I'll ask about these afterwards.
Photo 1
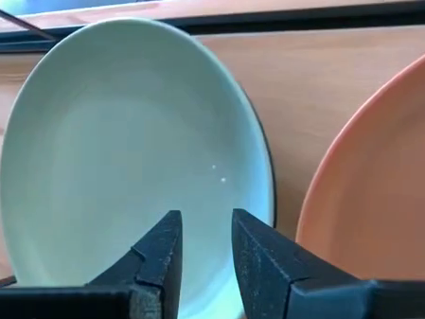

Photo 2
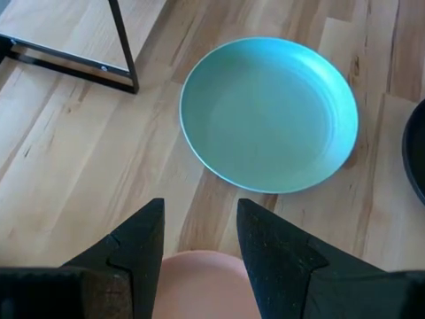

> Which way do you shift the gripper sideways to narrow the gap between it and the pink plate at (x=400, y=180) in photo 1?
right
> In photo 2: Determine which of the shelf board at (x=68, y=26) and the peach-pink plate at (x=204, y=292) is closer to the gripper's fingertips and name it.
peach-pink plate
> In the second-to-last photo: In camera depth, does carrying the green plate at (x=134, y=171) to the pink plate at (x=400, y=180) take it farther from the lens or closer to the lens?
closer
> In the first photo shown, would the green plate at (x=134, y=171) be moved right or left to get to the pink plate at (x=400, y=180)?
right
